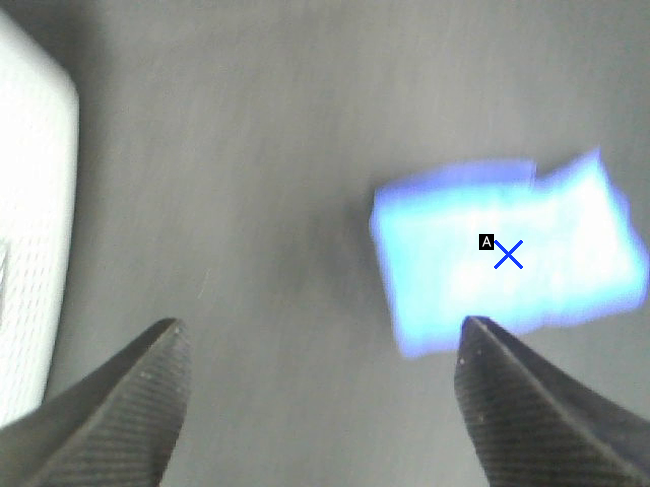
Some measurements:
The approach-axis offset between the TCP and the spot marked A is 24.6 centimeters.
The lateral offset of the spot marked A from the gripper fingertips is 14.5 centimeters right.
